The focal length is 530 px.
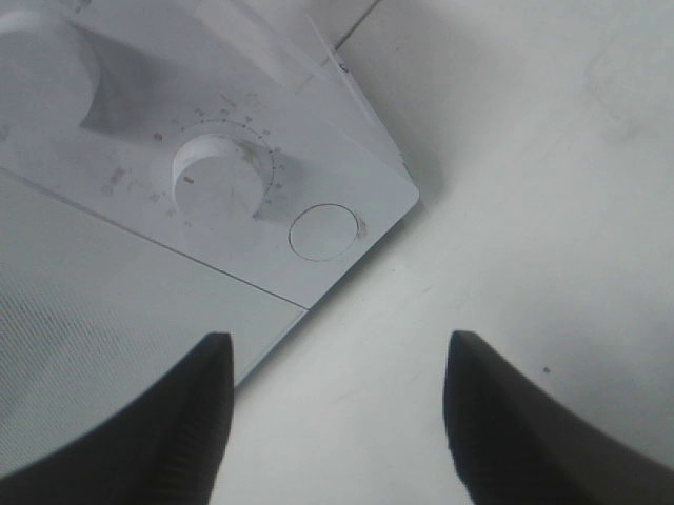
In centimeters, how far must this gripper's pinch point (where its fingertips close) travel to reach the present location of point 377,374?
14.2

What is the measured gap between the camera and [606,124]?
0.738ft

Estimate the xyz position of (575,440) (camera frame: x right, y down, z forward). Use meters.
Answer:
(0.034, 0.030, 0.077)

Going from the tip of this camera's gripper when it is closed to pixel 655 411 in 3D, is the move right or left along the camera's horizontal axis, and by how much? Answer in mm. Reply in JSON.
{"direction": "right", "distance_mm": 97}

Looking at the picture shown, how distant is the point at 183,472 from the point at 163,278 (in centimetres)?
18.2

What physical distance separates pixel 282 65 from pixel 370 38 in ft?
0.676

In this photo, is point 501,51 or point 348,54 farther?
point 348,54

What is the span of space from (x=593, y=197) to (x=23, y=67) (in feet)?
0.693

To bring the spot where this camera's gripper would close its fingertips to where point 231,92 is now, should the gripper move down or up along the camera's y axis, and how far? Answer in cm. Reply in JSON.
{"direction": "up", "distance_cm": 8.7}

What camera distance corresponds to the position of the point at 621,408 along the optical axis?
170mm

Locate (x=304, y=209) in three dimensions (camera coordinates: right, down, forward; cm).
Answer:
(-1.5, -1.1, 24.9)

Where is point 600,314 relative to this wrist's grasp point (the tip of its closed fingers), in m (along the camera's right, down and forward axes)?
(0.094, -0.002, 0.069)

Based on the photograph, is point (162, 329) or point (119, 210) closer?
point (119, 210)

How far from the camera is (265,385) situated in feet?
1.049

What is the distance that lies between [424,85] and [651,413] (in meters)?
0.234

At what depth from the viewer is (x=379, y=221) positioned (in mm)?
265

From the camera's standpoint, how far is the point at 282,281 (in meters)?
0.274

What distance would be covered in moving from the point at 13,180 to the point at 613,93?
251 millimetres

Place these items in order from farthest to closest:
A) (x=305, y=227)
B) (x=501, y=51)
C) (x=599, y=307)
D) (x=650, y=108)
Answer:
1. (x=501, y=51)
2. (x=305, y=227)
3. (x=650, y=108)
4. (x=599, y=307)

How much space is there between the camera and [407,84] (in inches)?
13.97

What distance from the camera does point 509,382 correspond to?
9.5 cm

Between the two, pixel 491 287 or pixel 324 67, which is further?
pixel 324 67

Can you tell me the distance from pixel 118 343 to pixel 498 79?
247 millimetres

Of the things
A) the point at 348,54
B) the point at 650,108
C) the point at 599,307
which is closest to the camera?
the point at 599,307

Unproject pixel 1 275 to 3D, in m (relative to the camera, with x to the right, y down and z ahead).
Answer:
(-0.148, 0.019, 0.234)

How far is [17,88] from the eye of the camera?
0.174m

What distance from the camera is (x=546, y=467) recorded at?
7.1 cm
